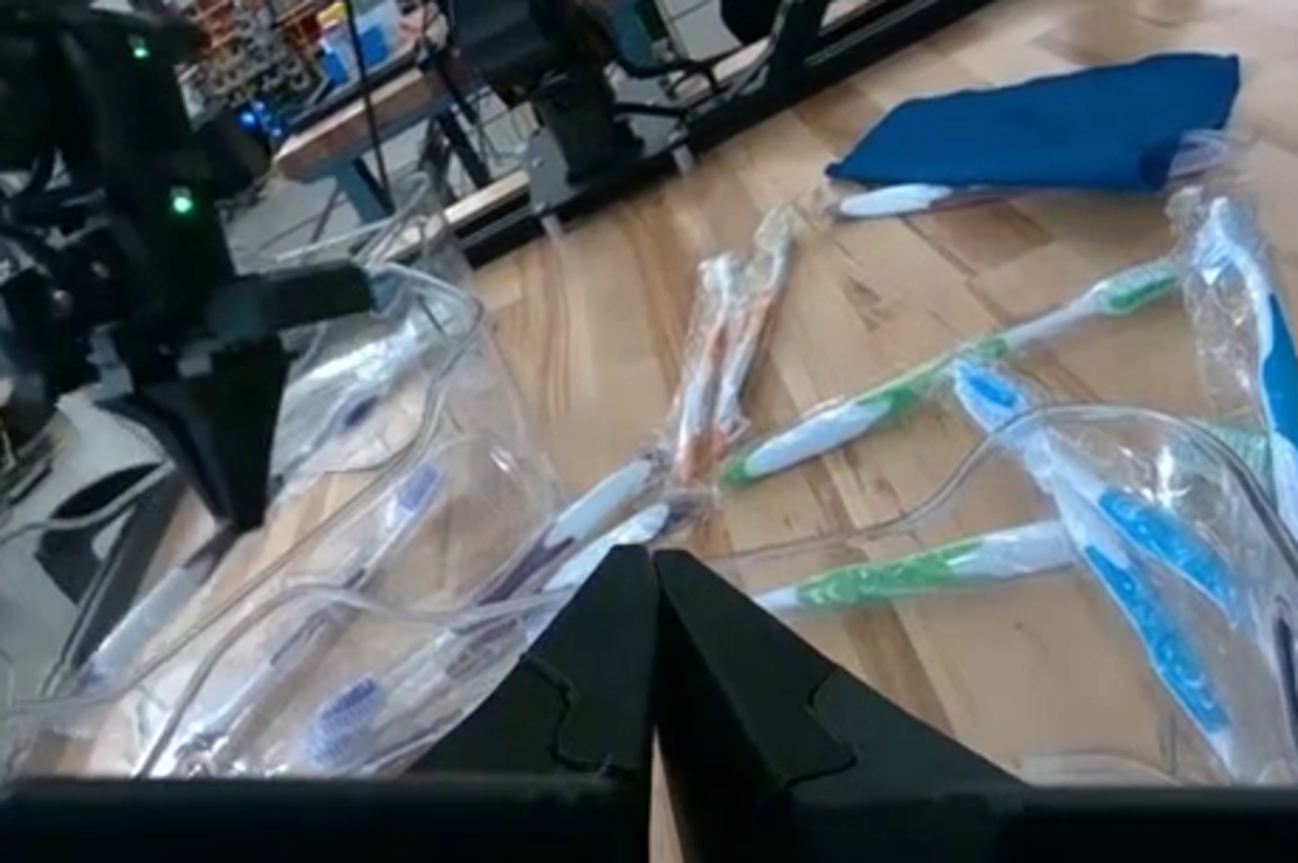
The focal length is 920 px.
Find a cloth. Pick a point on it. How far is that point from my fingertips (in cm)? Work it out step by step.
Where the fingertips would meet: at (663, 604), depth ≈ 11.0 cm
Cloth: at (1084, 128), depth ≈ 45.5 cm
Ahead = object depth - fingertip depth = 45.5 - 11.0 = 34.5 cm
Right of the fingertips ≈ 24.5 cm
Down from the fingertips ≈ -17.8 cm
Straight-line distance = √(ahead² + right² + down²) = √(34.5² + 24.5² + (-17.8)²) = 45.9 cm
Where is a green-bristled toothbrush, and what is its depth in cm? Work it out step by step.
Location: (1127, 291)
Edge pixels: (722, 476), (1174, 270)
Size in pixels = √((1174 - 722)² + (476 - 270)²) = 497 px
True size ≈ 19.1 cm
Distance = focal length · true size / size in pixels = 920 · 19.1 / 497 = 35.4 cm
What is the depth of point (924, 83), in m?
0.600
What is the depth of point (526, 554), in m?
0.385
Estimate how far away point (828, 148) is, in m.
0.593
